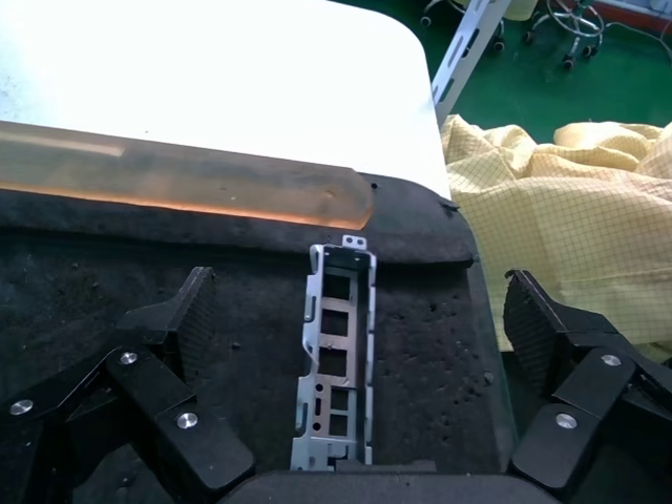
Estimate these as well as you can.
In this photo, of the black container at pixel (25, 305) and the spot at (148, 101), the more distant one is the spot at (148, 101).
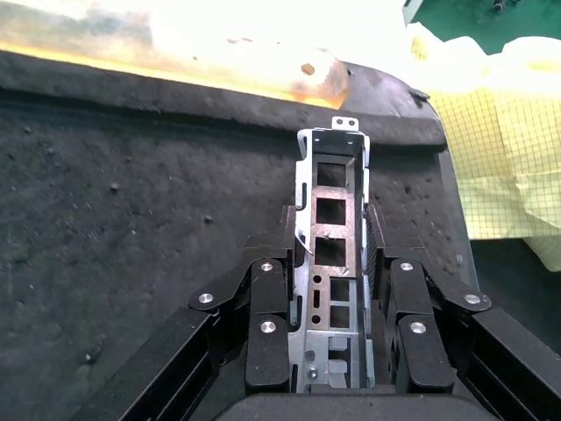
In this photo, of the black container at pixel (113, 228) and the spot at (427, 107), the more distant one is the spot at (427, 107).
